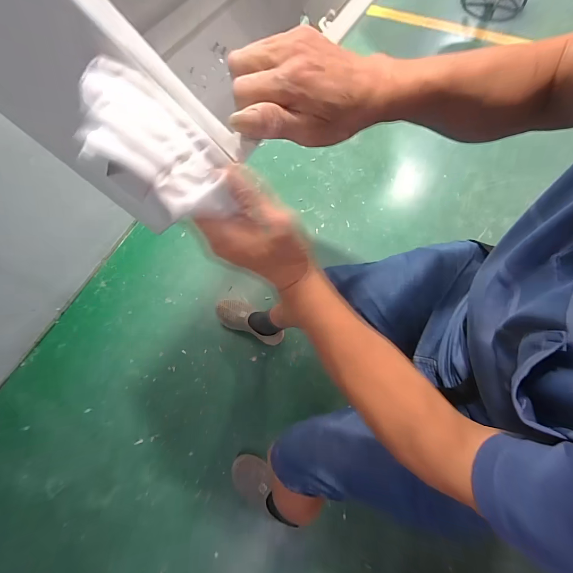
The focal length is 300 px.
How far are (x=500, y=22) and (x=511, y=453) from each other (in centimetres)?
253.1

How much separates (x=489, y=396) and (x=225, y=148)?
0.343 metres

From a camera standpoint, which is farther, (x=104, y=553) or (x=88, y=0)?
(x=104, y=553)

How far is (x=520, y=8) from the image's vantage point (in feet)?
5.719

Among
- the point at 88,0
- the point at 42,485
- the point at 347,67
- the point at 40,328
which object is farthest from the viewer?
the point at 40,328

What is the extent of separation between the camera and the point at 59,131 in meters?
0.401

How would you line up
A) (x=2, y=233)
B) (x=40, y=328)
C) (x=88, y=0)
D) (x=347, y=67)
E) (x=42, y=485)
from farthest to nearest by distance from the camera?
(x=40, y=328) > (x=42, y=485) > (x=2, y=233) > (x=347, y=67) > (x=88, y=0)

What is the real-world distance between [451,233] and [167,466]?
4.301 feet

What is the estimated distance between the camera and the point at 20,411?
95.7 centimetres

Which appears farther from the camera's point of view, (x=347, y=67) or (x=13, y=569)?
(x=13, y=569)

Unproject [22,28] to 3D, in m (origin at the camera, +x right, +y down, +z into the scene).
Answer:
(-0.290, -0.283, 0.327)

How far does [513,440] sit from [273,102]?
29.7 cm

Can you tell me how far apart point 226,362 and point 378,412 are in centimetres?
79.7

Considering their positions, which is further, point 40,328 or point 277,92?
point 40,328

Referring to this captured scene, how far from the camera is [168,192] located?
181 millimetres

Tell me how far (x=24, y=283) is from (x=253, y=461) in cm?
86.6

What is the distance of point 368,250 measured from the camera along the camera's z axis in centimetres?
116.1

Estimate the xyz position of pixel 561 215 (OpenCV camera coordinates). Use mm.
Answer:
(212, -55, 229)

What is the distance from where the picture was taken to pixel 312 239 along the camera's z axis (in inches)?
45.18

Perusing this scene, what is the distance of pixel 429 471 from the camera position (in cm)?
24.4

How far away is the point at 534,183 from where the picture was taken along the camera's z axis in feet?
4.151

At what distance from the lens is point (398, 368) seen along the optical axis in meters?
0.263

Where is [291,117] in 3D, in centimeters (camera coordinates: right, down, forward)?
(0.3, -12.7, 22.5)
